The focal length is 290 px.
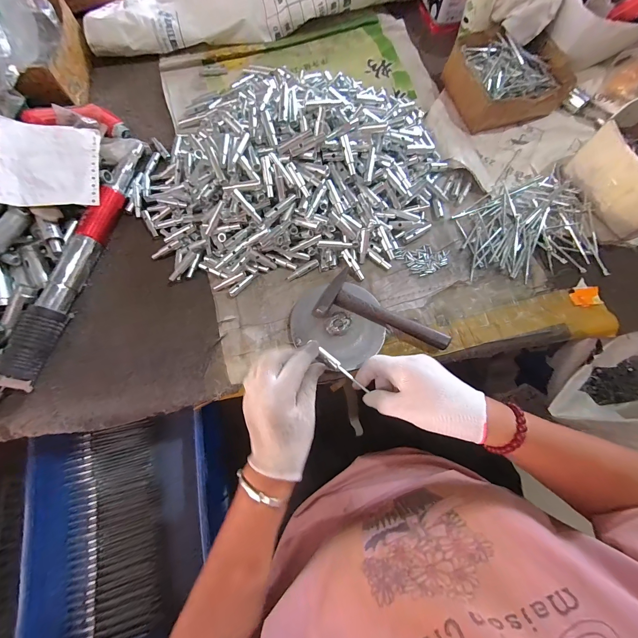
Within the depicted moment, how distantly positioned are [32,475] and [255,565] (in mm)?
466

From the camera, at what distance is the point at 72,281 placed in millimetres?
401

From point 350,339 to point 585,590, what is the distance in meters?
0.284

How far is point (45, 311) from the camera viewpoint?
0.384m

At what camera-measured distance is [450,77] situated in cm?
48.9

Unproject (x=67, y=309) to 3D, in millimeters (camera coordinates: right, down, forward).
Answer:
(-342, -13, 394)

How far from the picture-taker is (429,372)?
1.016ft

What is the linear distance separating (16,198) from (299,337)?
1.411 feet

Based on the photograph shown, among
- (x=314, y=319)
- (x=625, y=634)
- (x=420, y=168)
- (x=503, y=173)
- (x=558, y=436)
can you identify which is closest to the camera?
(x=625, y=634)

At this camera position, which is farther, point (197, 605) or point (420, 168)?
point (420, 168)

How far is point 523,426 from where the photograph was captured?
281mm

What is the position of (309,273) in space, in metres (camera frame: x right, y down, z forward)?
(-0.014, -0.068, 0.436)

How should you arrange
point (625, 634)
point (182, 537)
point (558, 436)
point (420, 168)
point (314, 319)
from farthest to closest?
point (182, 537) > point (420, 168) > point (314, 319) > point (558, 436) > point (625, 634)

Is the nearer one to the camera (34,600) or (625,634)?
(625,634)

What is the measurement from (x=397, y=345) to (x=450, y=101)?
44.9 cm

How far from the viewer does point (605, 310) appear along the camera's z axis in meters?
0.407

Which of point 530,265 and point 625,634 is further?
point 530,265

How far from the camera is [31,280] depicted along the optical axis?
0.402 meters

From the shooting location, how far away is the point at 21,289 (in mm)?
387

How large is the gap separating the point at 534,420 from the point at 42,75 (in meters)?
0.818

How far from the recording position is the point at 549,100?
500 millimetres

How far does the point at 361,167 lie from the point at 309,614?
506 millimetres

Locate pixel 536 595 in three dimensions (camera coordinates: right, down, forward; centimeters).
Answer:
(15.6, 19.8, 20.8)
